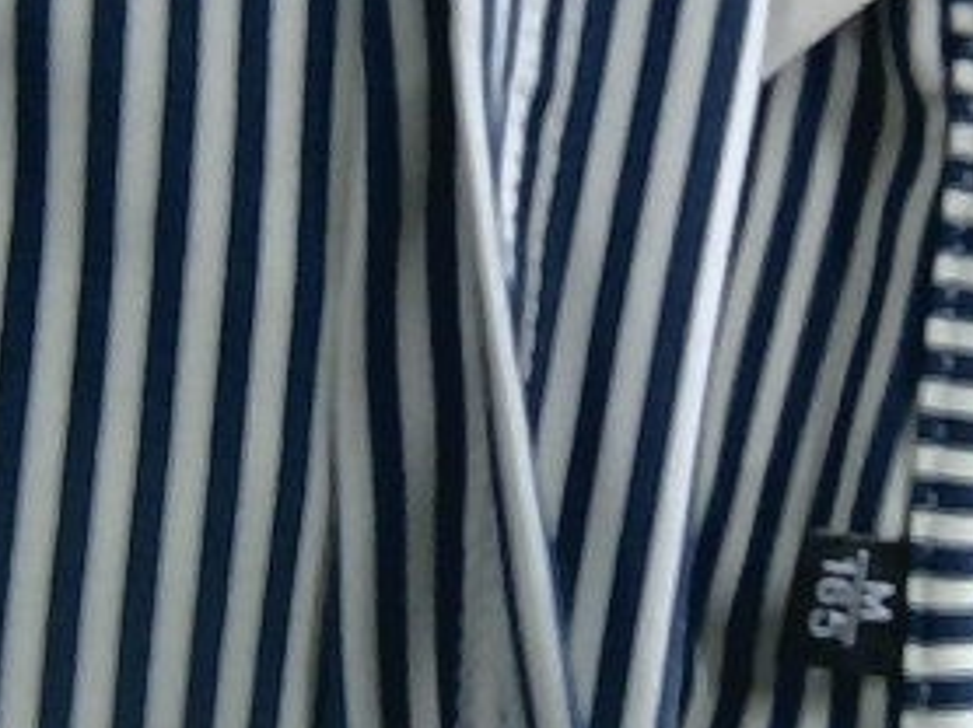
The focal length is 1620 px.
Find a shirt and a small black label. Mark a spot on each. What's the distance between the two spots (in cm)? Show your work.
Shirt: pixel (313, 264), depth ≈ 14.7 cm
Small black label: pixel (848, 600), depth ≈ 16.6 cm
Gap in the image plane ≈ 6.1 cm
Depth gap = 16.6 − 14.7 = 1.9 cm
Straight-line distance = √(gap in the image plane² + depth gap²) = √(6.1² + 1.9²) = 6.4 cm
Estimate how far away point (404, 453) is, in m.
0.15
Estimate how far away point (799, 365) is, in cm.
16.6
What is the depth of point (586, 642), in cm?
15.2
